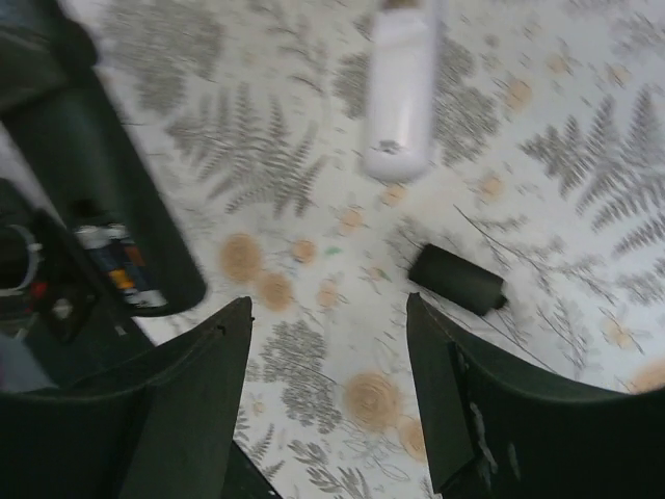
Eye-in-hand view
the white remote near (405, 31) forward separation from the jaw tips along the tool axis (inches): 7
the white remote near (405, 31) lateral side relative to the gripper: right
